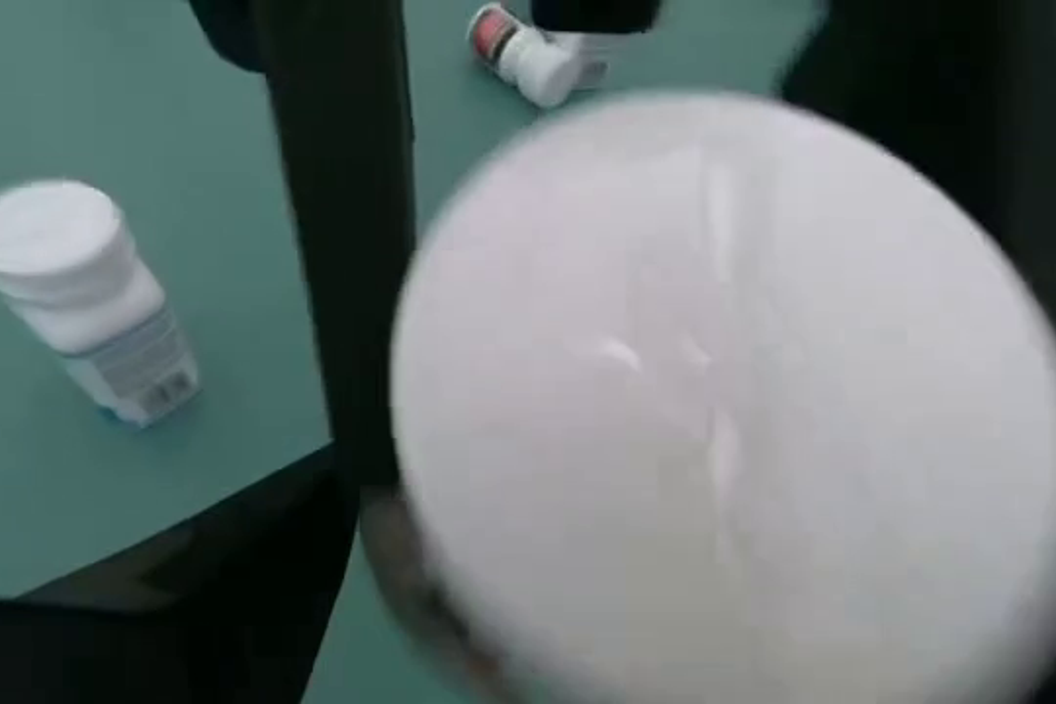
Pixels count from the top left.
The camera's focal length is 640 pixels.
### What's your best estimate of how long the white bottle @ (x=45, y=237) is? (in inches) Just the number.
3.5

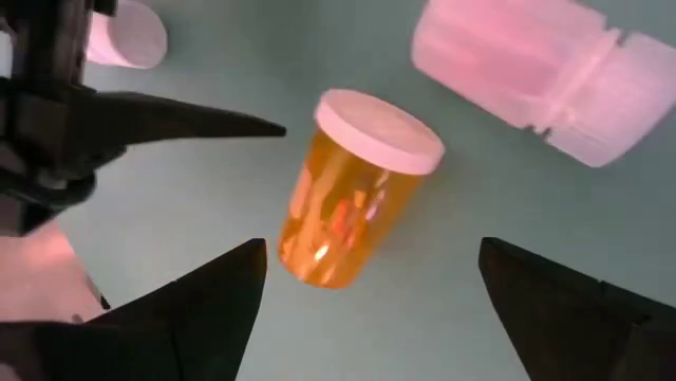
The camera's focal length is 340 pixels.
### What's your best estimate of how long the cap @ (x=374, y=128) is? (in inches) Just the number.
1.7

